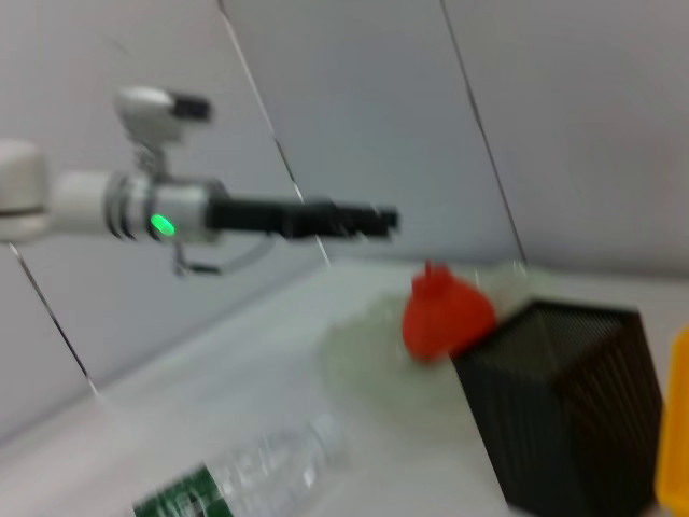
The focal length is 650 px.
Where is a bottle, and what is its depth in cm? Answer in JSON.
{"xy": [264, 478], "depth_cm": 50.4}
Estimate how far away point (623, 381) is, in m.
0.33
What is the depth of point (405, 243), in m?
0.91
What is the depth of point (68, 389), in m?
0.91
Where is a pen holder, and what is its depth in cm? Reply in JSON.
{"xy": [561, 382], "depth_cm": 30.8}
